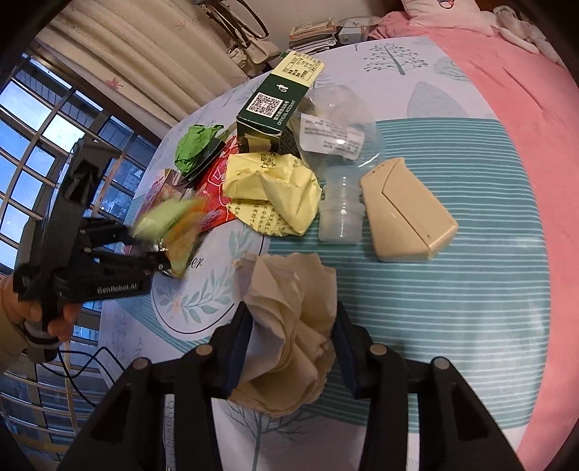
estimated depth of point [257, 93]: 114 mm
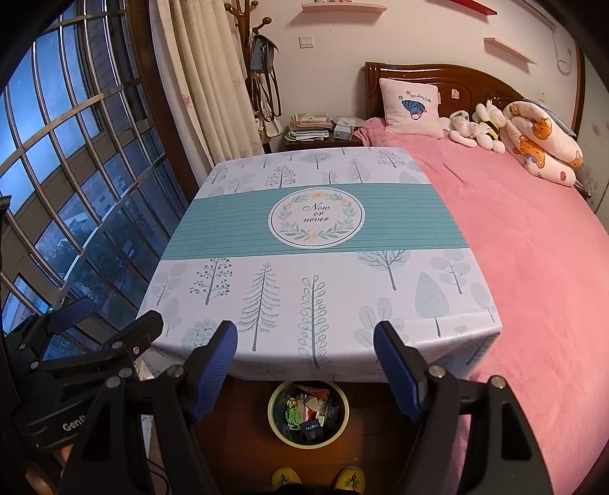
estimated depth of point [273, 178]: 610 mm
